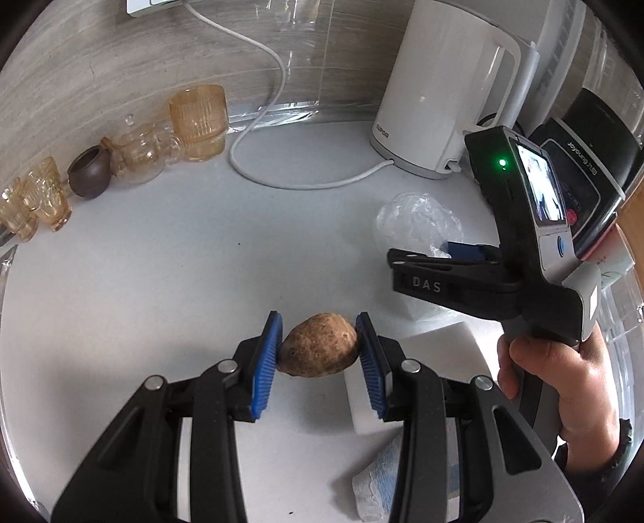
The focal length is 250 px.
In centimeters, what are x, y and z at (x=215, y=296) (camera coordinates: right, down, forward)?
(-8.5, 2.9, 19.4)

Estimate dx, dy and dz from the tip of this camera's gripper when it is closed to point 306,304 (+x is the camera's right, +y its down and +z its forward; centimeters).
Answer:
(-0.9, 0.0, 7.1)

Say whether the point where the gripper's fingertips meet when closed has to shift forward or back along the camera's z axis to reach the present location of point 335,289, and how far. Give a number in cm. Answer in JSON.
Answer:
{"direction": "forward", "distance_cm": 8.1}

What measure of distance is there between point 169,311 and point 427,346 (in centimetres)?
20.4

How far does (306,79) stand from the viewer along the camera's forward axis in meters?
0.305

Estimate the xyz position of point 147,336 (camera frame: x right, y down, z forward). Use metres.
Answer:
(-0.142, 0.063, 0.166)

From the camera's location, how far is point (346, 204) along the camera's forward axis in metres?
0.267

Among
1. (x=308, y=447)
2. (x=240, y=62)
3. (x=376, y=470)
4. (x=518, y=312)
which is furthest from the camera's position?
(x=240, y=62)

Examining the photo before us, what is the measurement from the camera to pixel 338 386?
0.553ft

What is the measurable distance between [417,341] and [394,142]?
10.55 inches

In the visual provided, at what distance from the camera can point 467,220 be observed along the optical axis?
286 millimetres

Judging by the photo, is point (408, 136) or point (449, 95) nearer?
point (449, 95)

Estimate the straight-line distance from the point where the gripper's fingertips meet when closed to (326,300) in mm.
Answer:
75

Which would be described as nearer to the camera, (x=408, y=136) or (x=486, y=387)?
(x=486, y=387)

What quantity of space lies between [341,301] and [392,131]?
24.7 centimetres

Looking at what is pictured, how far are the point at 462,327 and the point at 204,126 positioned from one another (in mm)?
341

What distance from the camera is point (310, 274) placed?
0.710 feet

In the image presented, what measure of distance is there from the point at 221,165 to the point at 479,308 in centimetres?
30.7

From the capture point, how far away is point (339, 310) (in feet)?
0.661

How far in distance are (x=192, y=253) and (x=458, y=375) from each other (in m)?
0.240

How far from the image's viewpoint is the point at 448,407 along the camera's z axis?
6.4 centimetres

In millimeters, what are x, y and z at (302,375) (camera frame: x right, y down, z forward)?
(-7, 53, 106)

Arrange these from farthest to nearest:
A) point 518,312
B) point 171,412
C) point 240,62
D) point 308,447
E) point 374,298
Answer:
point 240,62 → point 374,298 → point 308,447 → point 518,312 → point 171,412

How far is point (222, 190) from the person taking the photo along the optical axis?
0.258 metres

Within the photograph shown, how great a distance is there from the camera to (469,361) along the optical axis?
138 mm

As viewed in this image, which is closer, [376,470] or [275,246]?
[376,470]

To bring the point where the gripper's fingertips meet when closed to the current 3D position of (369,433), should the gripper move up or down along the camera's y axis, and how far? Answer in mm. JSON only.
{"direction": "down", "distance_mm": 94}
